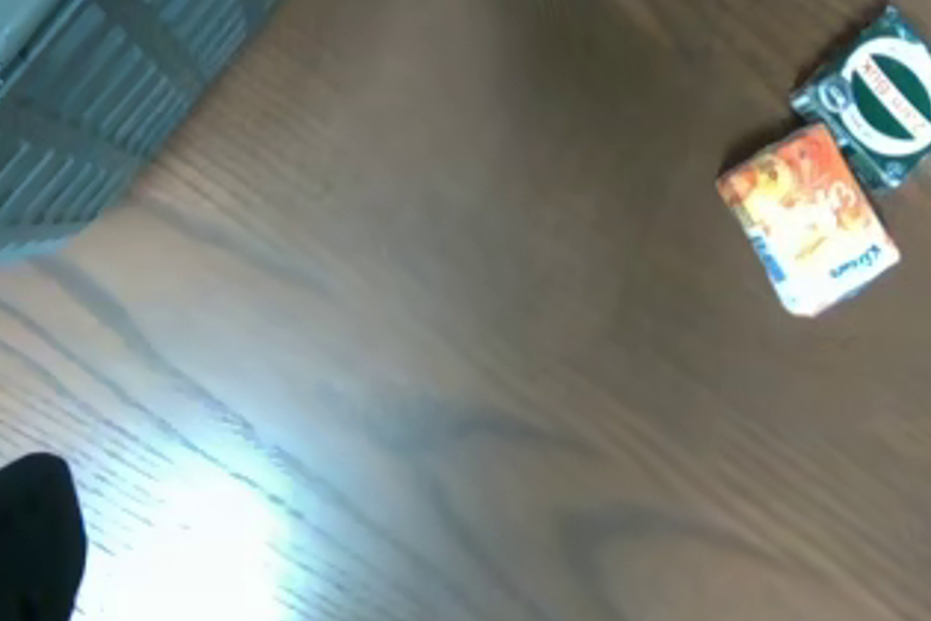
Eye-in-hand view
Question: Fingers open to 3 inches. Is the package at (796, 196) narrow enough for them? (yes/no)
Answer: Yes.

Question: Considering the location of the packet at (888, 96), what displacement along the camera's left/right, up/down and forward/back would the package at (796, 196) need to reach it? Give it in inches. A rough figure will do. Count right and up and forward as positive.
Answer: [2, 2, 1]

